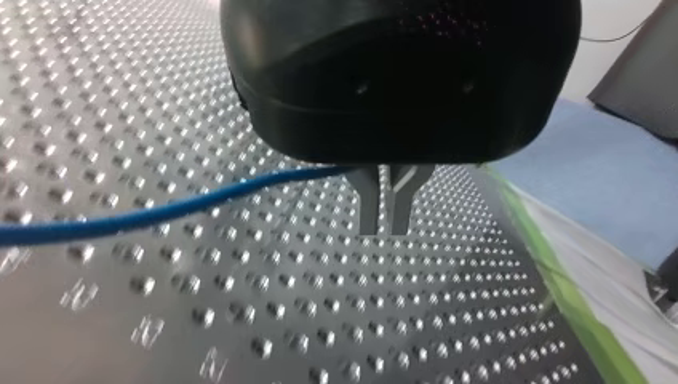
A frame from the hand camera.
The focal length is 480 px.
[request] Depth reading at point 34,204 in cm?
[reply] About 15.0 centimetres.
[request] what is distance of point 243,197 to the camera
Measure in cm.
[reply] About 22.4 centimetres.
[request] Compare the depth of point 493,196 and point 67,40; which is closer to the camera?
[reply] Point 67,40.
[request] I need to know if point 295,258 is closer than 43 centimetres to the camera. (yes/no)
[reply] Yes.
